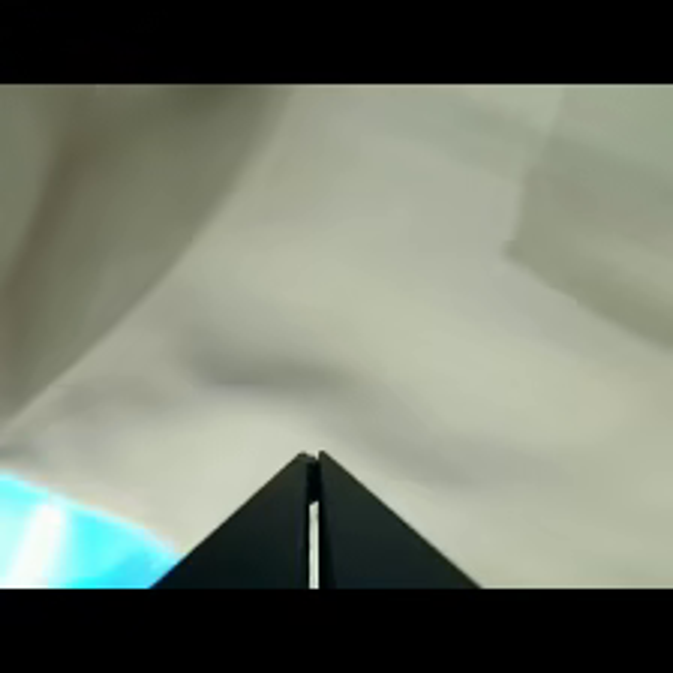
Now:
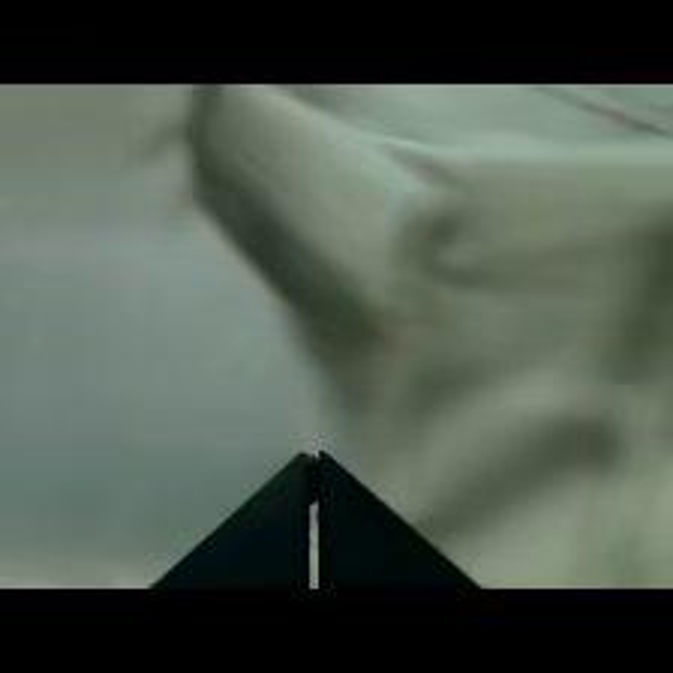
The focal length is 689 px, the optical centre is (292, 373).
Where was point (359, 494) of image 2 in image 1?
on the gripper
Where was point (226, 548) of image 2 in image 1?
on the gripper
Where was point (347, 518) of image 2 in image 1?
on the gripper
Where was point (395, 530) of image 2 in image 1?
on the gripper
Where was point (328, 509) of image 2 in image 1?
on the gripper
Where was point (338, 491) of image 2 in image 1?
on the gripper
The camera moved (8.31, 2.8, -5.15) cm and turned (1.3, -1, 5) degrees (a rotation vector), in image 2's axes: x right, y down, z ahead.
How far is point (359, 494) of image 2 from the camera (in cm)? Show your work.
Match in image 1: it moves with the camera, so can't triangulate
Estimated depth ≈ 13.9 cm
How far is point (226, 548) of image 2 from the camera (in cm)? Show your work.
Match in image 1: it moves with the camera, so can't triangulate
Estimated depth ≈ 11.5 cm
